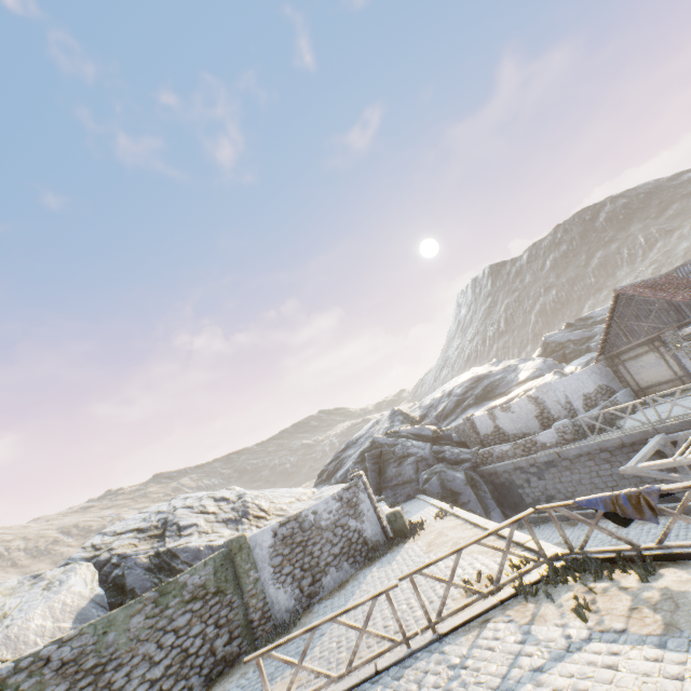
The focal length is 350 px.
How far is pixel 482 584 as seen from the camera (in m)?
8.30

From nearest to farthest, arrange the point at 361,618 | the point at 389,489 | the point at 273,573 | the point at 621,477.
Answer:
the point at 361,618 → the point at 273,573 → the point at 621,477 → the point at 389,489

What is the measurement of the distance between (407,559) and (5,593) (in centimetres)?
1420

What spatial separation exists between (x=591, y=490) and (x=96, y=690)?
64.8ft

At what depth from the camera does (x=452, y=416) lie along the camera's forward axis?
32.2m

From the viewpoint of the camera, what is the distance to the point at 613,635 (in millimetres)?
5195

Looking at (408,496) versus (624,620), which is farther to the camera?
(408,496)

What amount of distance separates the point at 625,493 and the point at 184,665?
39.7ft

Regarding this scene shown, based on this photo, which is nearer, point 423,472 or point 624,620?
point 624,620

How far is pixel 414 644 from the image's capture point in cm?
716

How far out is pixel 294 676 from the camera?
693 centimetres

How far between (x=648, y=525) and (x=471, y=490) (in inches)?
335

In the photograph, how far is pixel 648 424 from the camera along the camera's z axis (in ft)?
46.8

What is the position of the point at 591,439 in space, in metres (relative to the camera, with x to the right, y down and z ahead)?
(11.60, 4.46, 16.31)

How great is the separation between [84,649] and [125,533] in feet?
37.0

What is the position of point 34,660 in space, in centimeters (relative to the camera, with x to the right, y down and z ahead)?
(-758, 766, 841)

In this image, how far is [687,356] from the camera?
1738 cm

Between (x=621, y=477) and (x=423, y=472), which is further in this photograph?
(x=423, y=472)

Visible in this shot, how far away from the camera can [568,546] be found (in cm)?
755

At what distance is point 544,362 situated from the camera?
33.2 m

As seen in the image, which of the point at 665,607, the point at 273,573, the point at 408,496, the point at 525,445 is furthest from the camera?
the point at 408,496

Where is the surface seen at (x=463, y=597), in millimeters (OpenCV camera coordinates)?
(2778, 5923, 8117)

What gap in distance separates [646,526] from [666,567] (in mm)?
10753
